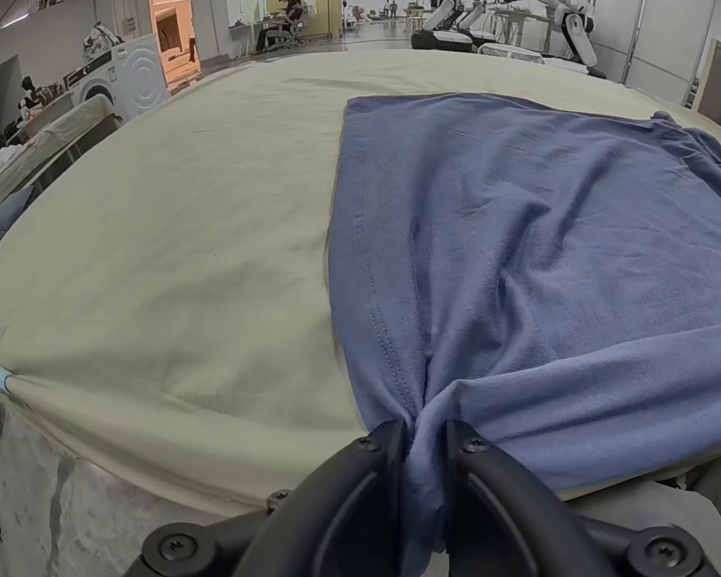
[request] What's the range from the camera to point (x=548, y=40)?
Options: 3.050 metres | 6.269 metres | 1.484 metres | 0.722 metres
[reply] 3.050 metres
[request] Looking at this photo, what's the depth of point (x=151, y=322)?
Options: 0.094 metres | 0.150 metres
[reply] 0.150 metres
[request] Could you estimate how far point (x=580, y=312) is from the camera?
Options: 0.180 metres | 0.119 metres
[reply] 0.119 metres
